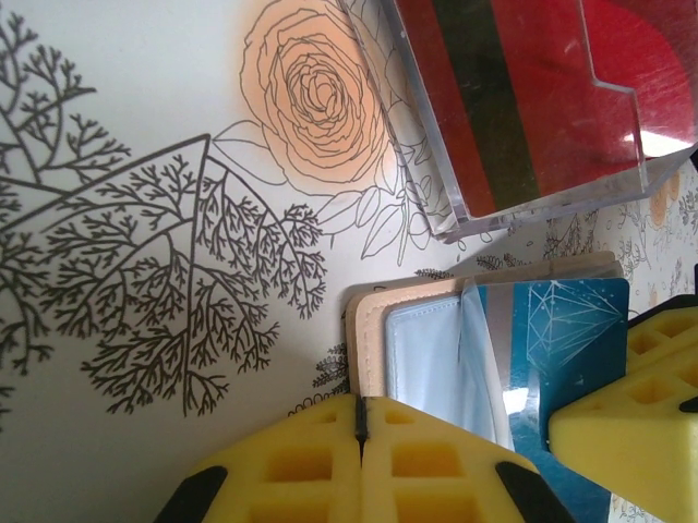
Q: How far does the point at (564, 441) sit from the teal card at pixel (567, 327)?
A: 3.5 cm.
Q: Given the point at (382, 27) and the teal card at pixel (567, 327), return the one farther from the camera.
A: The teal card at pixel (567, 327).
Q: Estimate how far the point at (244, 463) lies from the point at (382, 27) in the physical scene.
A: 9.5 cm.
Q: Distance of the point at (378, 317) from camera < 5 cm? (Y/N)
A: N.
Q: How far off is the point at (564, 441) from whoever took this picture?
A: 12.6 cm.
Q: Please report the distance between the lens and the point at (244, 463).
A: 6.4 cm.
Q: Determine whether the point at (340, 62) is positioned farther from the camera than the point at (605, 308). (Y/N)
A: N.
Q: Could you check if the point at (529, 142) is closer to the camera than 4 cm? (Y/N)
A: N.
